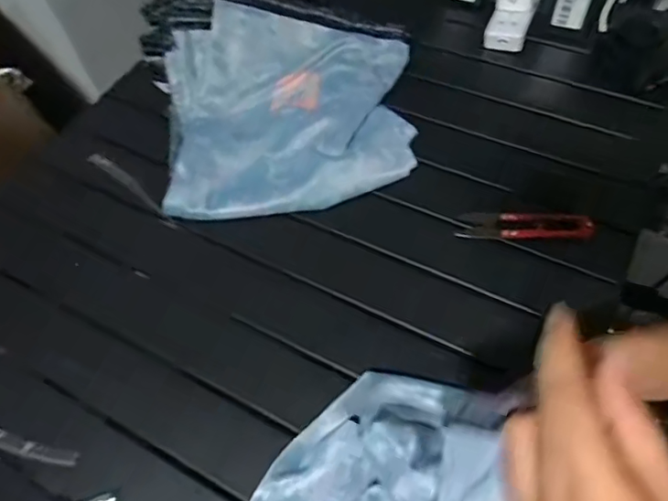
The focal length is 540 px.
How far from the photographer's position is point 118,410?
16.69 inches

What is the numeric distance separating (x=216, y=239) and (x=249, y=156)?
3.42 inches

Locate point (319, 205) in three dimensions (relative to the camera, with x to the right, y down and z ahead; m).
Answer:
(-0.013, -0.043, 0.515)

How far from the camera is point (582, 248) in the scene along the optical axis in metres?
0.47

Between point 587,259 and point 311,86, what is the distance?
0.32 metres

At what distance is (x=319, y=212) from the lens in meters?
0.51

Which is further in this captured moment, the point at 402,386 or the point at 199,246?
the point at 199,246

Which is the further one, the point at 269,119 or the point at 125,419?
the point at 269,119

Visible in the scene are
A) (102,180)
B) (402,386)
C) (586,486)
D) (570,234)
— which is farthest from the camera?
(102,180)

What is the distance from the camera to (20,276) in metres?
0.50

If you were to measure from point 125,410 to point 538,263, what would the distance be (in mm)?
366

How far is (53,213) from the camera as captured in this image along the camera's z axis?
1.787 ft

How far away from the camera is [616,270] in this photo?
46.4 cm

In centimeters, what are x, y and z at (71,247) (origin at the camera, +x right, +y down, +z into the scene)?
(-25.2, -0.3, 52.2)

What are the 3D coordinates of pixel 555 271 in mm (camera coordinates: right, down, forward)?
(194, 18, 475)

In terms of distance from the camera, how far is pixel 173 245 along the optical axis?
0.51 m

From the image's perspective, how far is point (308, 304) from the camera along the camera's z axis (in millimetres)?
467

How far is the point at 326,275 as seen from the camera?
0.49 meters

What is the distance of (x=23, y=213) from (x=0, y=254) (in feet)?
0.17

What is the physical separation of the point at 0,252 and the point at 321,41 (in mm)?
391

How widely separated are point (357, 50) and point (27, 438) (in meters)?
0.49

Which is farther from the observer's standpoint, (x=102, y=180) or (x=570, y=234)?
(x=102, y=180)

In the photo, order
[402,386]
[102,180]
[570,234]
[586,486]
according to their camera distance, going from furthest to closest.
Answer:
1. [102,180]
2. [570,234]
3. [402,386]
4. [586,486]
